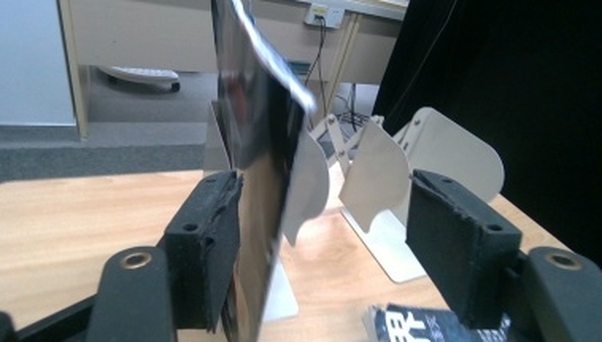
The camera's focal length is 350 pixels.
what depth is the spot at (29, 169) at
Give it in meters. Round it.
1.3
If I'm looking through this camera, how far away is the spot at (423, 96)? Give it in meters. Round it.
1.7
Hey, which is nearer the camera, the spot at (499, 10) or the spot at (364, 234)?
spot at (364, 234)
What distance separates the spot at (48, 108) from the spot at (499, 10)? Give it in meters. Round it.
1.9
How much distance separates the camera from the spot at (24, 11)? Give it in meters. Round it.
1.1
